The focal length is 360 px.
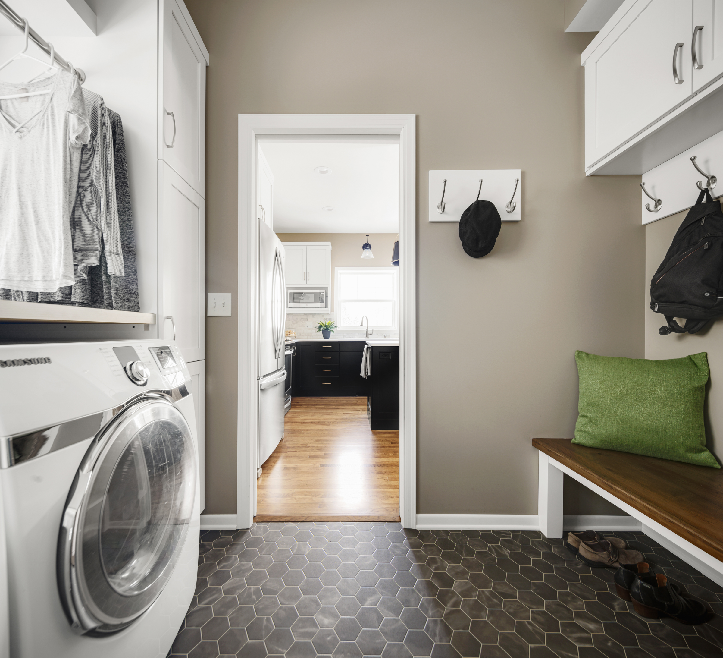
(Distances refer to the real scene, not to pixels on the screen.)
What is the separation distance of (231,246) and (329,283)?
3969 millimetres

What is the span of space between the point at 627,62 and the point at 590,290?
0.97 metres

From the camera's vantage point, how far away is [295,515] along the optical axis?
1.93 m

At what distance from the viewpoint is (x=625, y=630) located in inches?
47.4

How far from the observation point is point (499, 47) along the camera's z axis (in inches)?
71.6

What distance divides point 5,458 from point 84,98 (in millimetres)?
1209

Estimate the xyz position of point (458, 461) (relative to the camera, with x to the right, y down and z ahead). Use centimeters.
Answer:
(49, 67, 184)

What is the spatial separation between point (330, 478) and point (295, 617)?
46.4 inches

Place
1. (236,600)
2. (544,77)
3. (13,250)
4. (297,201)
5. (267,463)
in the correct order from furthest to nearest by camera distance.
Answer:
(297,201), (267,463), (544,77), (236,600), (13,250)

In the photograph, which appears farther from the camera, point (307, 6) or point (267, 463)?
point (267, 463)

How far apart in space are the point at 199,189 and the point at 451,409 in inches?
64.8

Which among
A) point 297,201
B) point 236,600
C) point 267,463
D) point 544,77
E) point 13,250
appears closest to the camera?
point 13,250

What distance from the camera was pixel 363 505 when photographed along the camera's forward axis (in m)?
2.08

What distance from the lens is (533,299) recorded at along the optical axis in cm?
184

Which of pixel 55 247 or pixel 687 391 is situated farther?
pixel 687 391

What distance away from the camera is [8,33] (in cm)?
136

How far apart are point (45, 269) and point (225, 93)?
1.26 metres

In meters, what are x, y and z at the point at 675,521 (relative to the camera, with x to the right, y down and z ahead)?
(0.92, 0.57, 1.07)

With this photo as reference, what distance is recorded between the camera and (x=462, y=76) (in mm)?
1823

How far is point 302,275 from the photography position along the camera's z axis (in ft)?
19.0

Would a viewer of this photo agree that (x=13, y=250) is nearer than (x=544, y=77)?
Yes

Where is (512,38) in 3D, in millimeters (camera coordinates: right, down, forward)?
(755, -1450, 1816)

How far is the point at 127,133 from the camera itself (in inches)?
53.4
